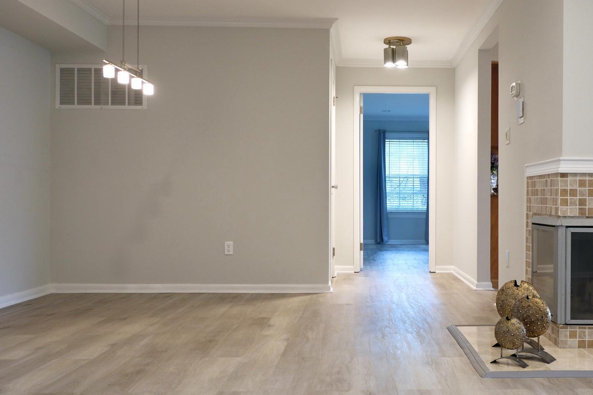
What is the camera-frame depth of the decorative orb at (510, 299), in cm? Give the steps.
Edges: (497, 311), (532, 285)
True span across the line of sight ≈ 24.0 cm
Apparent span = √((532 − 497)² + (311 − 285)²) = 44 px
Focal length ≈ 630 px
Distance = focal length × true span ÷ apparent span = 630 × 24.0 ÷ 44 = 343.6 cm
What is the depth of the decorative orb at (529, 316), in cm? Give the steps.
Edges: (532, 297), (532, 337)
True span across the line of sight ≈ 20.7 cm
Apparent span = 337 − 297 = 40 px
Distance = focal length × true span ÷ apparent span = 630 × 20.7 ÷ 40 = 326.0 cm
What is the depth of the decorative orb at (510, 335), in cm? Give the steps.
Edges: (509, 317), (509, 349)
True span across the line of sight ≈ 15.4 cm
Apparent span = 349 − 317 = 32 px
Distance = focal length × true span ÷ apparent span = 630 × 15.4 ÷ 32 = 303.2 cm
